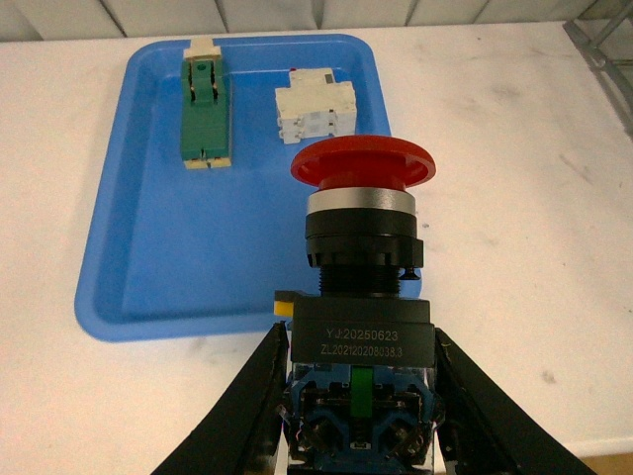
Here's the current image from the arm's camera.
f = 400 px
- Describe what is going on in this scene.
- A gripper is holding up a black device with a red mushroom-shaped top over a pale work surface. Behind it is a blue tray with a green part and a white part near its far edge.
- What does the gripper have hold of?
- It is holding a black switch-like part with a round red top.
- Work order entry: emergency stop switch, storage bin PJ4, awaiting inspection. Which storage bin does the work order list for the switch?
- The work order lists storage bin PJ4.
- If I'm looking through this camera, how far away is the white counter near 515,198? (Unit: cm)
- Roughly 37.8cm from the viewpoint.
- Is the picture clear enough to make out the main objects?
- Yes, the main objects are easy to make out, though the background looks a little soft.
